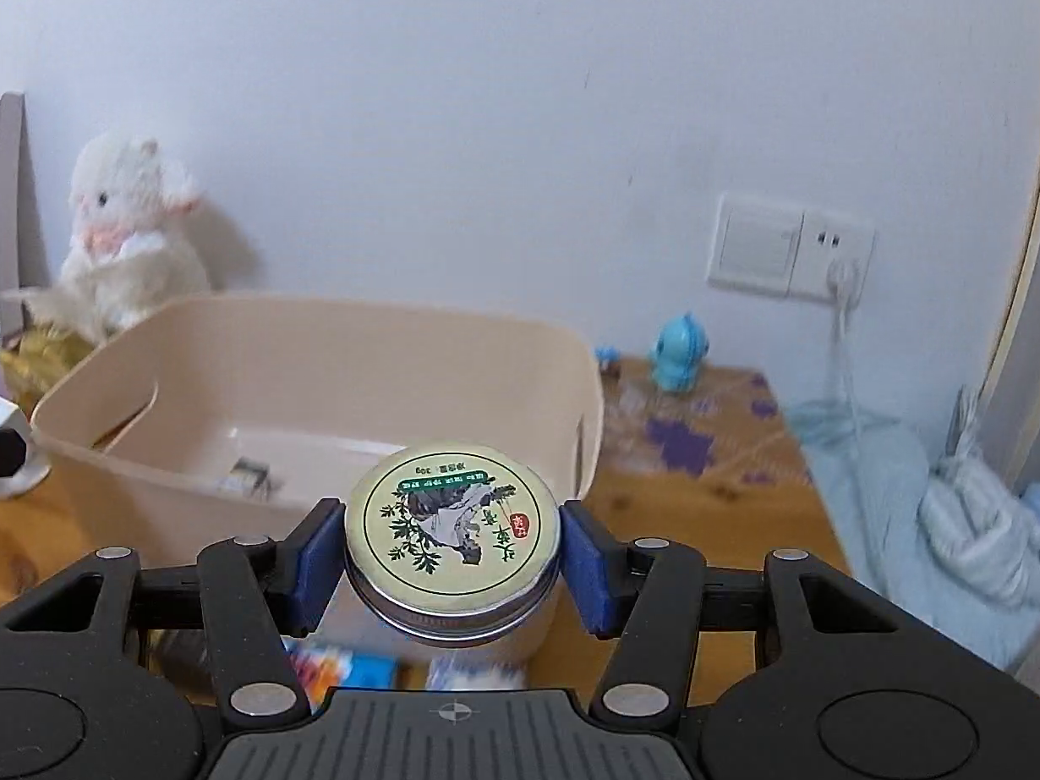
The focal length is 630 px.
**Question:** How wide does the round tin measure (mm)? Roughly is fine. Digits only.
**Answer:** 44

